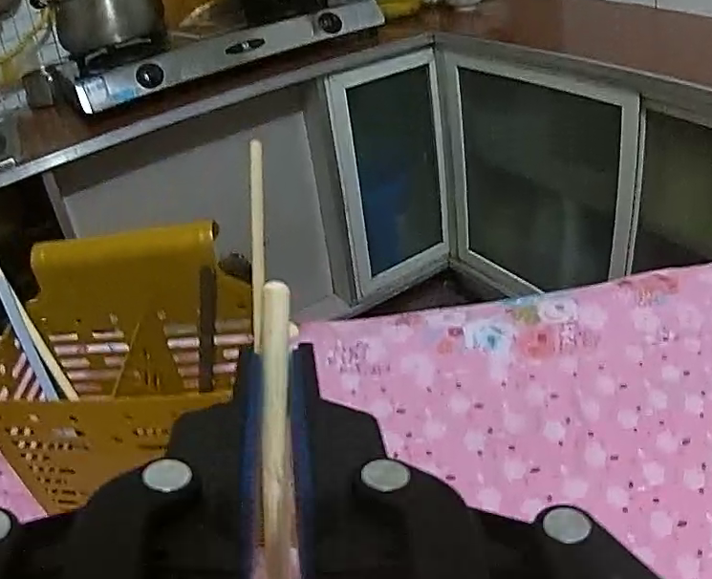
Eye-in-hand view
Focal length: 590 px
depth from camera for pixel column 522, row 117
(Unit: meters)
approximately 1.207 meters
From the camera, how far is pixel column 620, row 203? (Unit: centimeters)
approximately 104.9 centimeters
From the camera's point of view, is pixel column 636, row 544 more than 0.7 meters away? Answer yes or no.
no
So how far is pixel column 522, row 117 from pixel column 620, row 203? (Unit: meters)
approximately 0.302 meters
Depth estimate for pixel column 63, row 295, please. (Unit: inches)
approximately 11.8 inches
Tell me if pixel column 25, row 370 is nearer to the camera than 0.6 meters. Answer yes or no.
yes
